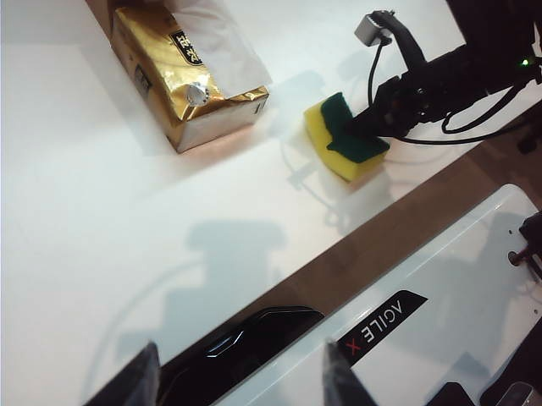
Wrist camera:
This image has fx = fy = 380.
Q: When adding a border on one side to centre the logo near x=362, y=338, which side gets the border, right or left?
A: Right
Q: Which of the logo near x=362, y=338 or the sponge near x=351, y=156 survives longer if the picture is cropped downward from its top?
A: The logo
Q: Is more or less of the logo near x=362, y=338 found on the photo's right half than on its left half?
A: More
Q: To slide the tissue pack near x=157, y=54 toward the sponge near x=351, y=156, which way do I push it, left or right, from the camera's view?
A: Right
Q: If a wipe transition reveals the image starting from the left edge, is the gripper revealed before or after the sponge near x=351, y=156?
A: Before
Q: Tapping the tissue pack near x=157, y=54 on its right edge sends it which way, away from the centre or toward the centre of the image?
A: Away from the centre
